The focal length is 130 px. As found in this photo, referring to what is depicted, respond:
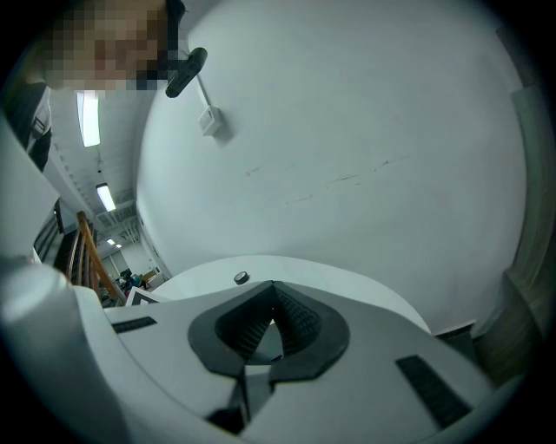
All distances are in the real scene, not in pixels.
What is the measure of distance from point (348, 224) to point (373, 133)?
242 mm

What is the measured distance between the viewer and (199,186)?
0.604 m

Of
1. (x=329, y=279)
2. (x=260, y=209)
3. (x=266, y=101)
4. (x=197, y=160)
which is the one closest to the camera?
(x=329, y=279)

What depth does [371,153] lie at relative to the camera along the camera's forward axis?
0.255 metres

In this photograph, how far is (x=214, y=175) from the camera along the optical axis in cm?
52.6

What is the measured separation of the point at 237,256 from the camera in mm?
648

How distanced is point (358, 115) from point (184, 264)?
1825mm

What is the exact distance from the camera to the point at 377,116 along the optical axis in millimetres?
214

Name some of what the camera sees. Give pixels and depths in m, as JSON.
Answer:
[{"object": "small disc", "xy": [241, 277], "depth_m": 0.391}]

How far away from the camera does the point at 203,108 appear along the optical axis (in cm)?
42.4

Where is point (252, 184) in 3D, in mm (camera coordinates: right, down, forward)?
(-88, -120, 447)

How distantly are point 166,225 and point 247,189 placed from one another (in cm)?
129.7

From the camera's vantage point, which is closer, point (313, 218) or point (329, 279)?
point (329, 279)

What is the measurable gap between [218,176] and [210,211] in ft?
0.660

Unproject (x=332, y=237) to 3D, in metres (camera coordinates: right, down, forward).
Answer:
(0.165, 0.056, 0.377)

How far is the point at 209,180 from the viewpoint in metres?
0.550

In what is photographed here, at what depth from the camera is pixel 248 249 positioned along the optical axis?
58.1 centimetres
